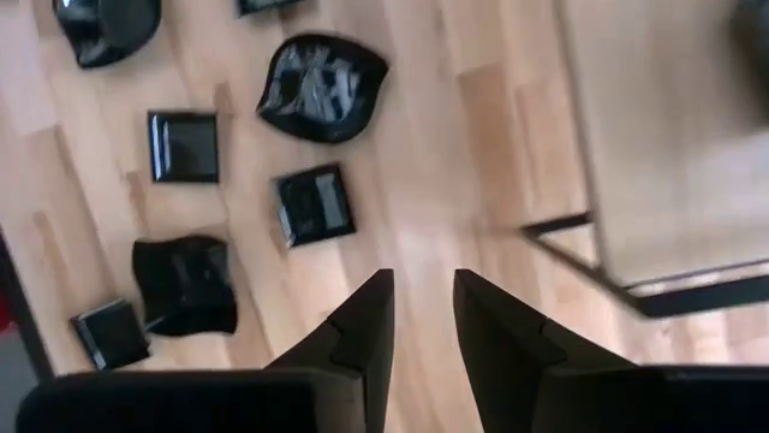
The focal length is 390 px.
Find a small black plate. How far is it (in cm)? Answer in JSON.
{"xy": [183, 131], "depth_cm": 33.4}
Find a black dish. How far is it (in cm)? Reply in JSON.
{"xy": [321, 65], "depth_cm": 29.9}
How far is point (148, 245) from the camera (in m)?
0.328
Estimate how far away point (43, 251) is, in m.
0.369
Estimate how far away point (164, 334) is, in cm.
33.5
